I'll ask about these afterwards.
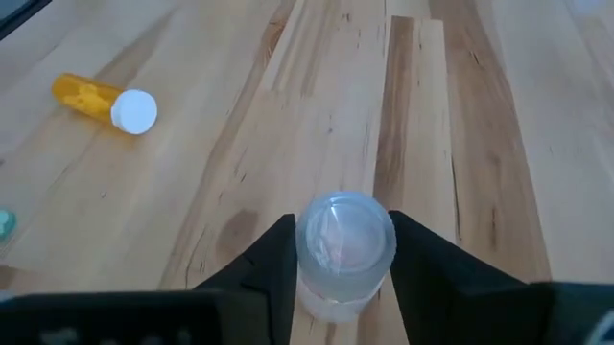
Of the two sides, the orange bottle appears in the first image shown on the left.
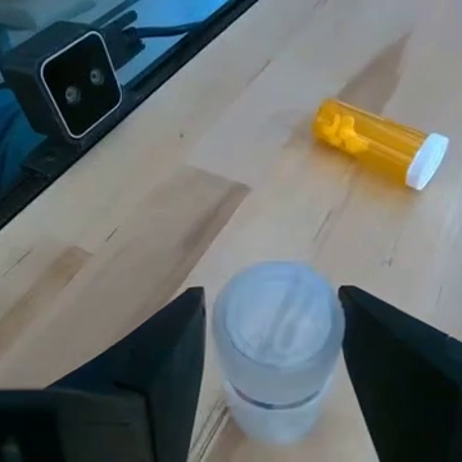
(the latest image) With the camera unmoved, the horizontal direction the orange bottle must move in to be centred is left.
